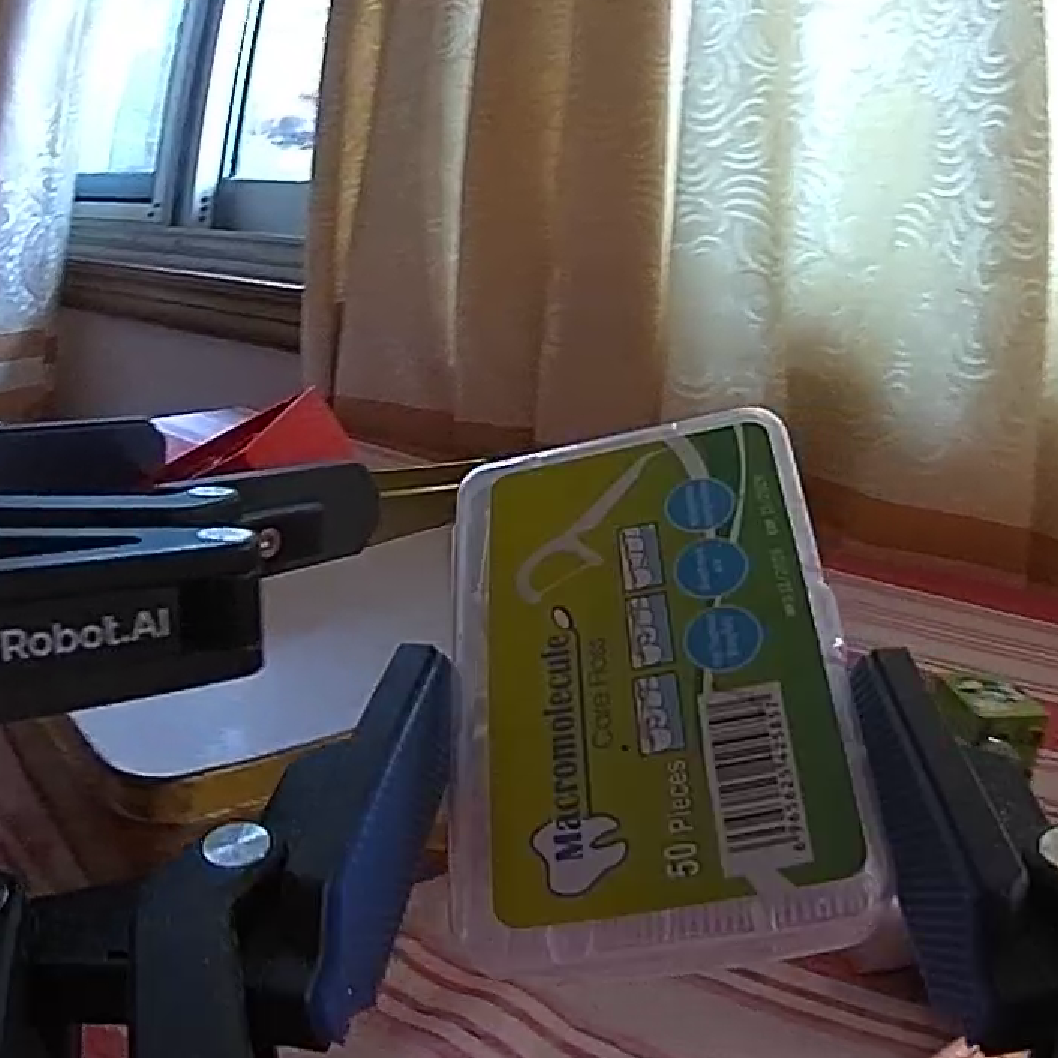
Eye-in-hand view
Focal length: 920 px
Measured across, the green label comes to 4.1 cm.
